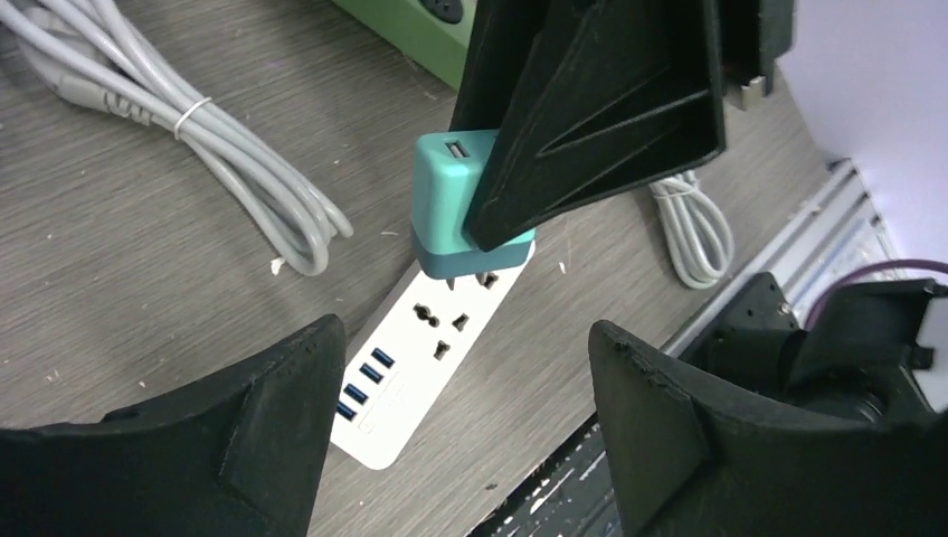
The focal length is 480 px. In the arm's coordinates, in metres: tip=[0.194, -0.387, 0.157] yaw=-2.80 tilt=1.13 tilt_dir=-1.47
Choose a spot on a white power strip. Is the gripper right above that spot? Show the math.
White power strip: at (413, 344)
Spot straight below the gripper: (373, 345)
Gap right in the picture ≈ 0.021 m
Gap up in the picture ≈ 0.001 m
Picture right, in the arm's axes = (cos(yaw), sin(yaw)) = (cos(-2.80), sin(-2.80)) = (-0.942, -0.335)
Picture up, in the arm's axes = (-sin(yaw), cos(yaw)) = (0.335, -0.942)
Move = gap right × picture right + gap up × picture up = 0.021 × (-0.942, -0.335) + 0.001 × (0.335, -0.942) = (-0.019, -0.008) m
New position = tip + move = (0.194, -0.387) + (-0.019, -0.008) = (0.175, -0.395) m
Distance to move = √((-0.019)² + (-0.008)²) = 0.021 m
Lined up (within 0.02 m)? 0.021 ≥ 0.02, so no
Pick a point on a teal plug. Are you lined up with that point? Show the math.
Teal plug: at (452, 153)
Spot straight below the gripper: (373, 345)
Gap right in the picture ≈ -0.009 m, after correcting for the viewing angle (in raw pixels, the point is right of the landing spot)
Gap up in the picture ≈ 0.053 m
Picture right, in the arm's axes = (cos(yaw), sin(yaw)) = (cos(-2.80), sin(-2.80)) = (-0.942, -0.335)
Picture up, in the arm's axes = (-sin(yaw), cos(yaw)) = (0.335, -0.942)
Move = gap right × picture right + gap up × picture up = -0.009 × (-0.942, -0.335) + 0.053 × (0.335, -0.942) = (0.026, -0.047) m
New position = tip + move = (0.194, -0.387) + (0.026, -0.047) = (0.220, -0.434) m
Distance to move = √(0.026² + (-0.047)²) = 0.054 m
Lined up (within 0.02 m)? 0.054 ≥ 0.02, so no
